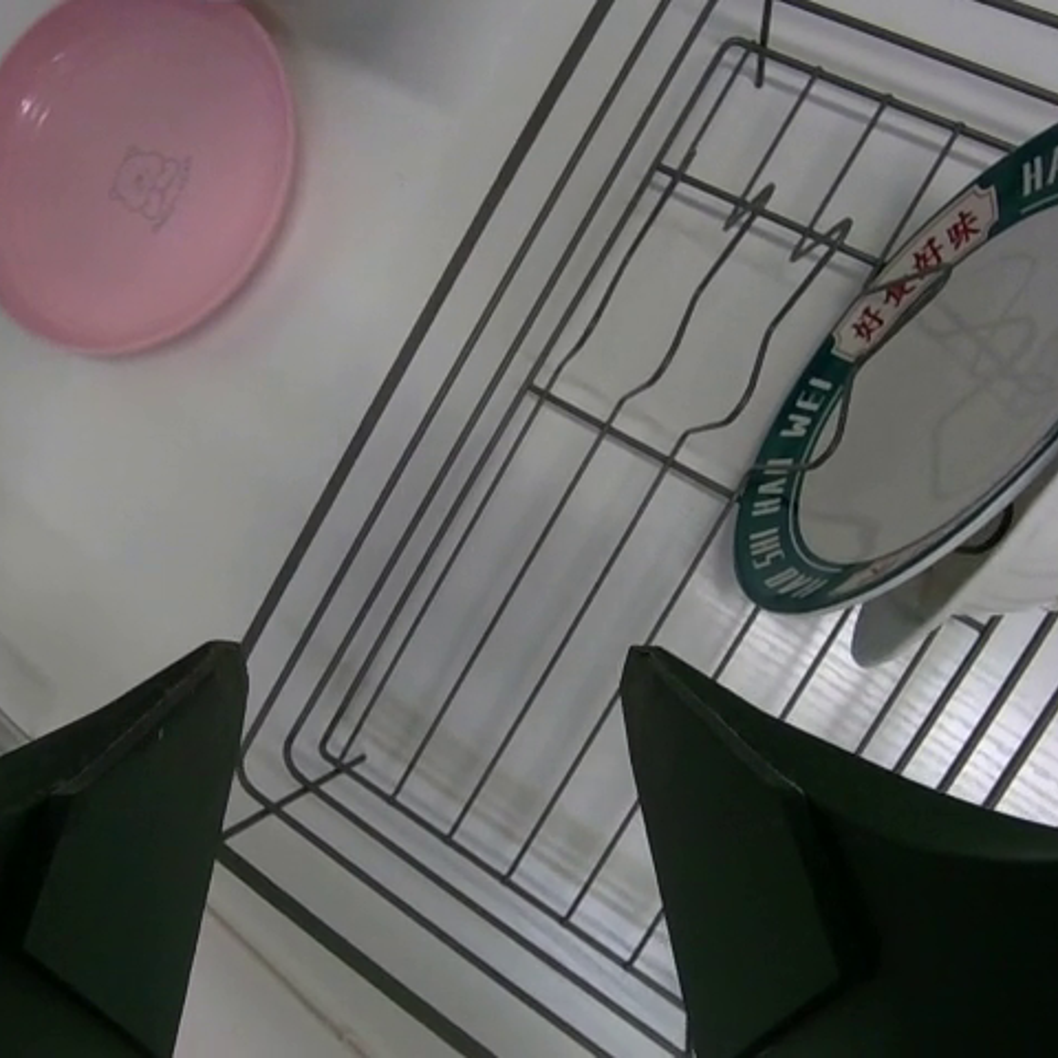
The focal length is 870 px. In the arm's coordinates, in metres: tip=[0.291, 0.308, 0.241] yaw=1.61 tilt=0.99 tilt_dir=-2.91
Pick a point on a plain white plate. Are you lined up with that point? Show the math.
Plain white plate: pixel (1054, 578)
Spot straight below the gripper: (590, 643)
Error right in the picture ≈ 0.137 m
Error up in the picture ≈ 0.018 m
Picture right, in the arm's axes = (cos(yaw), sin(yaw)) = (cos(1.61), sin(1.61)) = (-0.039, 0.999)
Picture up, in the arm's axes = (-sin(yaw), cos(yaw)) = (-0.999, -0.039)
Move = error right × picture right + error up × picture up = 0.137 × (-0.039, 0.999) + 0.018 × (-0.999, -0.039) = (-0.023, 0.136) m
New position = tip + move = (0.291, 0.308) + (-0.023, 0.136) = (0.268, 0.444) m
Length of the move = √((-0.023)² + 0.136²) = 0.138 m
Lined up (within 0.02 m)? 0.138 ≥ 0.02, so no
